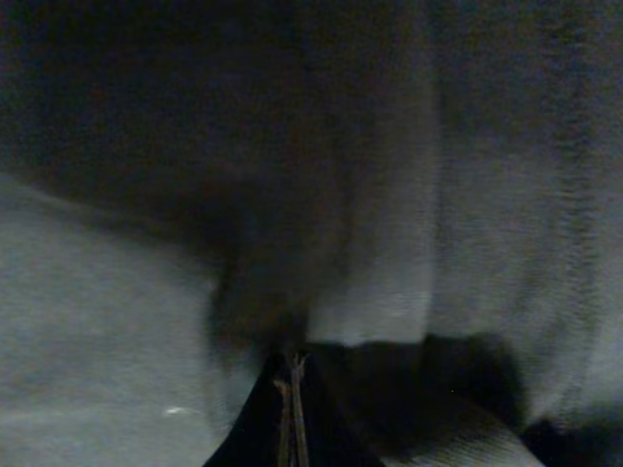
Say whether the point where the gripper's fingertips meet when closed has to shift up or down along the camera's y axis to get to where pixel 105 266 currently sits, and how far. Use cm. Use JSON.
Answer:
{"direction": "up", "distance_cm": 2.7}

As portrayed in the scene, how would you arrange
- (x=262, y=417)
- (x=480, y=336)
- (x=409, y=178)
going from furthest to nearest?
(x=480, y=336), (x=409, y=178), (x=262, y=417)

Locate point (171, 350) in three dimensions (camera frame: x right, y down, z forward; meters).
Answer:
(-0.034, 0.028, 0.099)

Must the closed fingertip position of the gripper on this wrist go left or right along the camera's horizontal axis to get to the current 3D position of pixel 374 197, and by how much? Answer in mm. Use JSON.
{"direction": "right", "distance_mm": 18}

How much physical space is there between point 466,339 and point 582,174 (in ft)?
0.152

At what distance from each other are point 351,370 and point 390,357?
11 millimetres

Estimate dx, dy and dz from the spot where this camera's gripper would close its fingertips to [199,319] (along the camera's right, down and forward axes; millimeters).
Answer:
(-21, -14, 1)

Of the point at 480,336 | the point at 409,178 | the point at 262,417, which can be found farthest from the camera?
the point at 480,336

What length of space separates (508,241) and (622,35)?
0.043 meters

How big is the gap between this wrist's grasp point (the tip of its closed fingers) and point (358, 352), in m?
0.023

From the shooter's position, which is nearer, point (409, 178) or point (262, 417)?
point (262, 417)

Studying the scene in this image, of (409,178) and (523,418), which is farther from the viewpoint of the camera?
(523,418)

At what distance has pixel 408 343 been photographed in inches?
4.23

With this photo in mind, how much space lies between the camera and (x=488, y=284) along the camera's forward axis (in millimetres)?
101

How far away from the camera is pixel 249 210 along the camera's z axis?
0.284 feet

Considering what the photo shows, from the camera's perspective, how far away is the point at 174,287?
0.302ft

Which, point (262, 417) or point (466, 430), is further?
point (466, 430)

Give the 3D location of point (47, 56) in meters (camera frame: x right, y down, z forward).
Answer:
(-0.045, -0.030, 0.069)

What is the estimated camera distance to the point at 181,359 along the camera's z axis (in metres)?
0.101

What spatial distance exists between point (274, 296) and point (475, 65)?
0.203 ft

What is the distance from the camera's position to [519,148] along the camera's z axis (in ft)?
0.287

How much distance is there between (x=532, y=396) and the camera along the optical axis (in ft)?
0.387

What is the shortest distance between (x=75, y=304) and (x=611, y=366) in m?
0.134

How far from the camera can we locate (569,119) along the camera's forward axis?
8.4 cm

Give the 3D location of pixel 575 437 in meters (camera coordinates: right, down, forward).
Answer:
(0.077, 0.060, 0.127)

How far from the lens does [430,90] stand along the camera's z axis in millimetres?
80

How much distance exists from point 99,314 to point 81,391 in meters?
0.025
